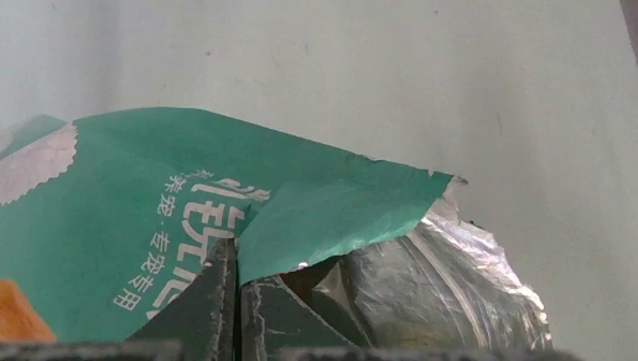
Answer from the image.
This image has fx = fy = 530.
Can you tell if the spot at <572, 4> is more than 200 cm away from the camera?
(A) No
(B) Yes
A
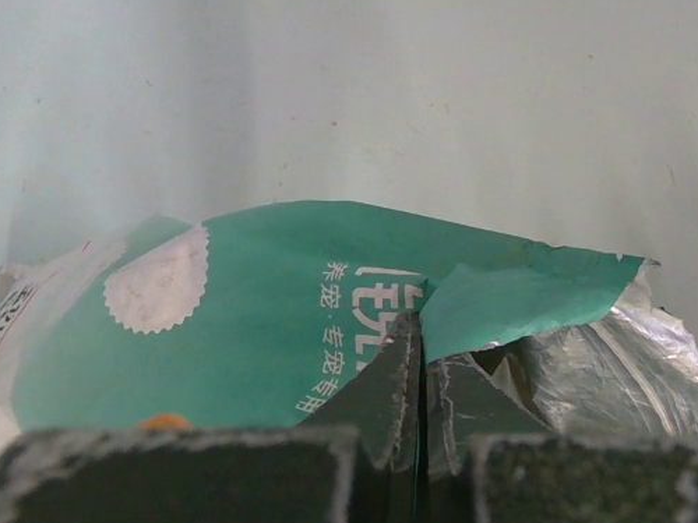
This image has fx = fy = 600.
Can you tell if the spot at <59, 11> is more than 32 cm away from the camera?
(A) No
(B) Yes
B
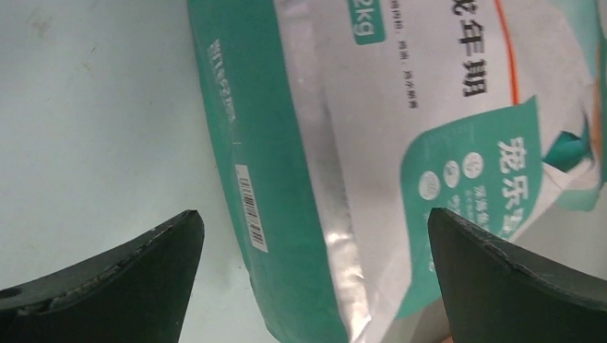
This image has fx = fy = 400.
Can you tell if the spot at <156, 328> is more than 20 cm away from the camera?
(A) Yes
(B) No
B
